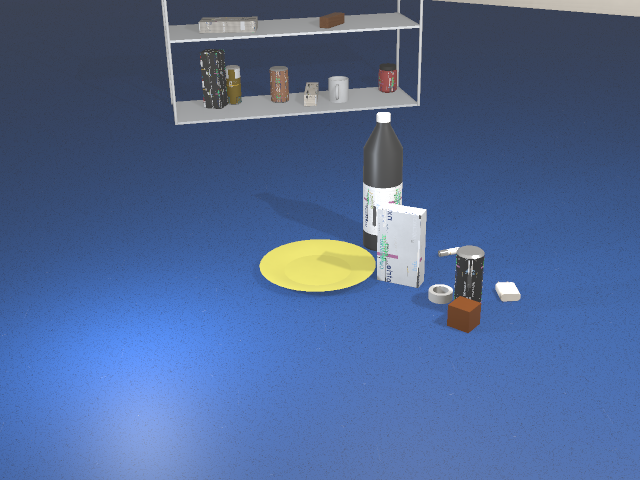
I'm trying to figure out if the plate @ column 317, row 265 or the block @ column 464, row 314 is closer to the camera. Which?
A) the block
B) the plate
A

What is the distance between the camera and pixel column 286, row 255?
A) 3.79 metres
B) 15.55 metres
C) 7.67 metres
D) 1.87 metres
D

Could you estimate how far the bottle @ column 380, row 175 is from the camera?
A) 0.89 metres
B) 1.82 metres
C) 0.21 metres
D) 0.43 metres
B

